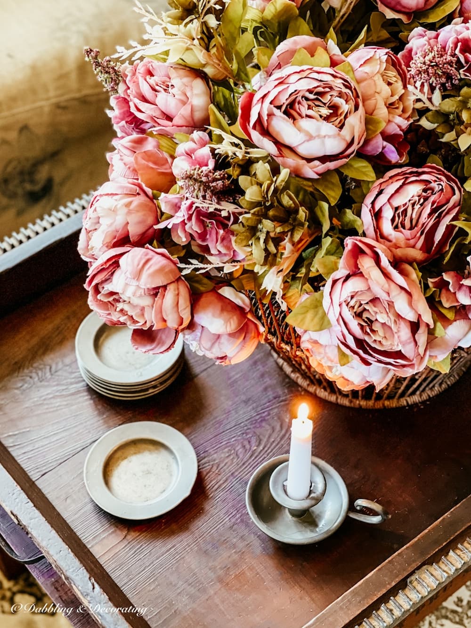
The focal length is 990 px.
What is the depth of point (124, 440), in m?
1.019
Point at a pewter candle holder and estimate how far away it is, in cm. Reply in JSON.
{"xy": [303, 510], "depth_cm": 95.6}
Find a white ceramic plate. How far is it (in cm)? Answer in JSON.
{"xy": [141, 435], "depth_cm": 102.3}
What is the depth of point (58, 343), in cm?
112.8
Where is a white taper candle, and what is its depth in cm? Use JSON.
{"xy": [300, 456], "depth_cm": 90.4}
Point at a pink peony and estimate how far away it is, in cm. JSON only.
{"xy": [378, 309], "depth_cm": 76.2}
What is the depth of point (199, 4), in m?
0.795
